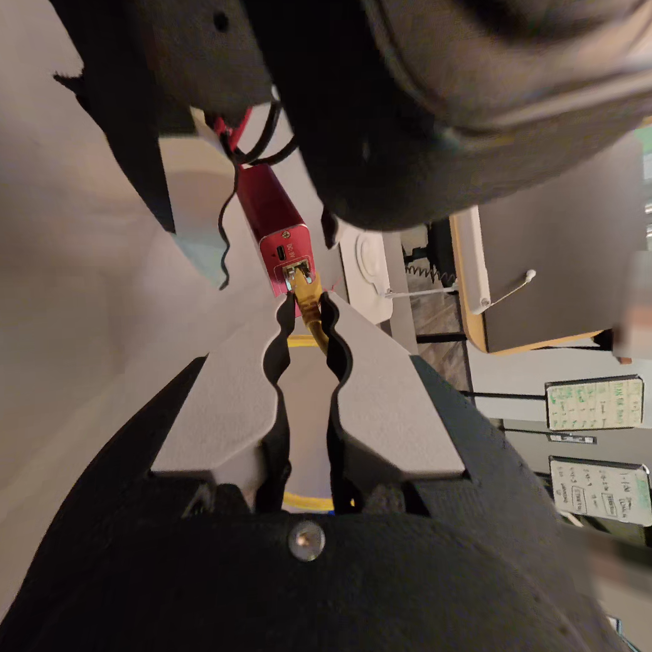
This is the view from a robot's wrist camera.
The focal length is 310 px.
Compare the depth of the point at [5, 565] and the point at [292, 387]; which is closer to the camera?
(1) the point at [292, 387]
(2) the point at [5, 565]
2
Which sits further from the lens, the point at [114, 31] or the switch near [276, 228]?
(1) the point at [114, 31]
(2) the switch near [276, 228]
2
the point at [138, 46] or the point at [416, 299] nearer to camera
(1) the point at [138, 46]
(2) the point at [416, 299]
1
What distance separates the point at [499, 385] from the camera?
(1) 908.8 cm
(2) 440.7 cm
2
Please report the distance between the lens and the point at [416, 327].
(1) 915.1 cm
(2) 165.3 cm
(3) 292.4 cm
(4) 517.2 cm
3
